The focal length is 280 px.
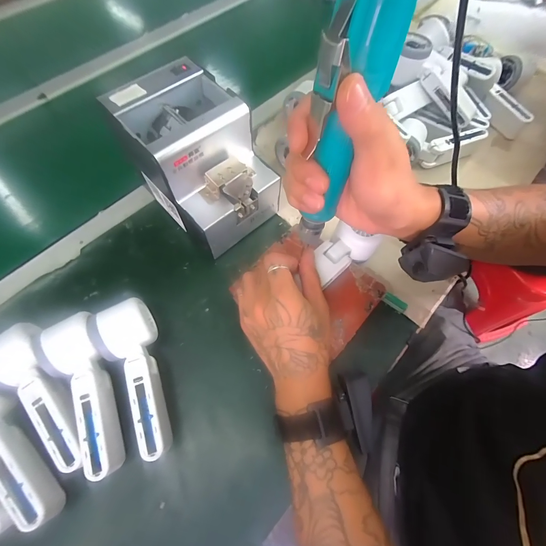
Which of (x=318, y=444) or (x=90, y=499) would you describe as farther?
(x=90, y=499)

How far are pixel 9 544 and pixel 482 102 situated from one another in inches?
33.16

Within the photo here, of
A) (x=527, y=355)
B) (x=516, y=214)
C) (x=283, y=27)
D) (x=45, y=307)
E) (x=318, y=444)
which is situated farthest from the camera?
(x=527, y=355)

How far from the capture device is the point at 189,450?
31.1 centimetres

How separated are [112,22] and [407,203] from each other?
2375 mm

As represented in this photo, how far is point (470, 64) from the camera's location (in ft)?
1.483

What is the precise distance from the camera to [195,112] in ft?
1.204

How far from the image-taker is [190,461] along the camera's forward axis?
30.6cm

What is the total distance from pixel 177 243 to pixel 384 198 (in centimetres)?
28.9

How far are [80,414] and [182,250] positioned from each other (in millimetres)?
217

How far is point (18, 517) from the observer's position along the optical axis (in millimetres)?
246

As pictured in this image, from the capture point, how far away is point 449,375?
1.470ft

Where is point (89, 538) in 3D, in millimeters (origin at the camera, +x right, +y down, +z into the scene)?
(-189, 274, 292)

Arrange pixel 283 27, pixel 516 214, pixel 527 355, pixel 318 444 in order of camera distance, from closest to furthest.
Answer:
pixel 318 444, pixel 516 214, pixel 283 27, pixel 527 355

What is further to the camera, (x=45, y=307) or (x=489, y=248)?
(x=45, y=307)

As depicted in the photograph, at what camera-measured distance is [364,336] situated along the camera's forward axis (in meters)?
0.357

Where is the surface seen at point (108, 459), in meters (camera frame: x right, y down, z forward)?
(-0.157, 0.178, 0.270)

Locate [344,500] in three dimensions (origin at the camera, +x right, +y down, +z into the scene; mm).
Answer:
(59, 187, 232)

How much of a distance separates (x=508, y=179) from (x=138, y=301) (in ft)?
1.986

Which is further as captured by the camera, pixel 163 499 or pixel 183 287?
pixel 183 287

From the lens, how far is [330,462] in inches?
9.53

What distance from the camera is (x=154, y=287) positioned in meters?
0.377

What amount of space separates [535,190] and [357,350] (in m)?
0.252
